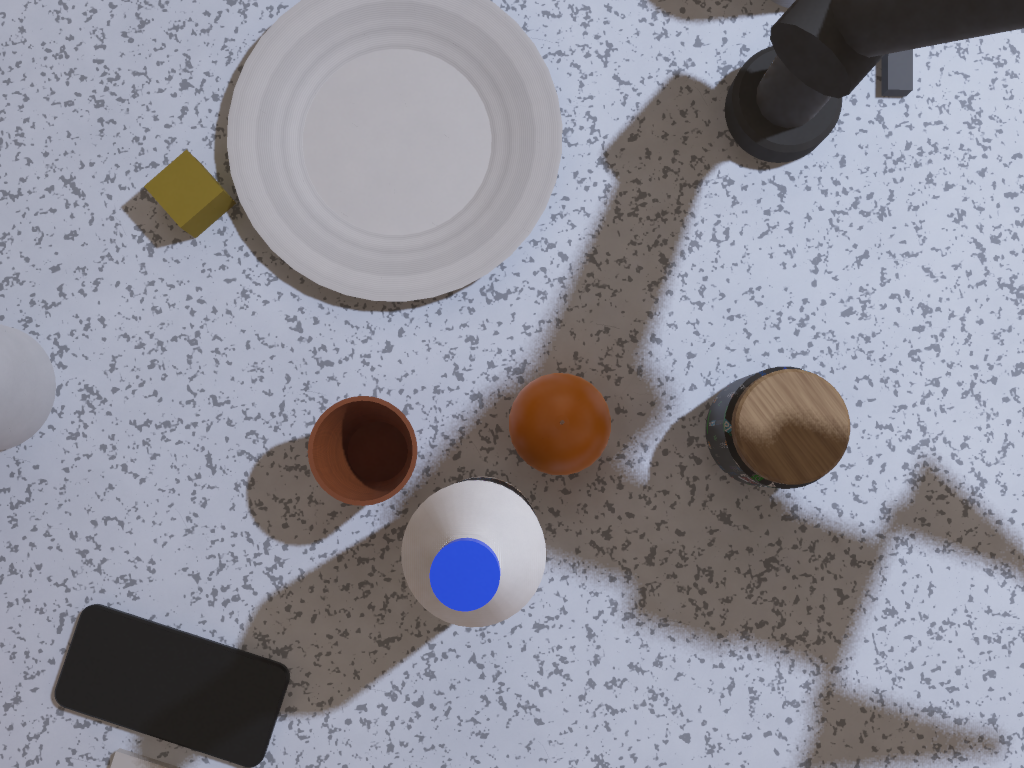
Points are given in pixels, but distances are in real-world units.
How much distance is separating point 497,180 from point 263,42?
0.609 ft

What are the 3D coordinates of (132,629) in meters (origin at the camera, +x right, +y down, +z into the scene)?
(-0.255, 0.165, 0.781)

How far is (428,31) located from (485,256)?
16.5 centimetres

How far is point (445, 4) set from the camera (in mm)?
802

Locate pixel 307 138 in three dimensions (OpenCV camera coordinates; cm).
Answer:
(-14.2, -17.1, 80.7)

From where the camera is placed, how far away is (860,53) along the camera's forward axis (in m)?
0.619

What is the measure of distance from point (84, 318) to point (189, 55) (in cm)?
19.8

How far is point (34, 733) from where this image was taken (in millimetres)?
785

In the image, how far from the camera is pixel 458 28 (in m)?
0.804

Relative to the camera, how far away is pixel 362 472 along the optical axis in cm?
79.2

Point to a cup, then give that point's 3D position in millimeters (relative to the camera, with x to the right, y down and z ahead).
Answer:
[362, 450], at (-102, 45, 793)

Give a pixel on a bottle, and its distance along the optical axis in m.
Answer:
(471,555), 0.494 m

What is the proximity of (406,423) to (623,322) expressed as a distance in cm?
18.1

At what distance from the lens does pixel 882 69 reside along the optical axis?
81.3 cm

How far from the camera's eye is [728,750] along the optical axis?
784mm

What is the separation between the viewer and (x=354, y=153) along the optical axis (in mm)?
807
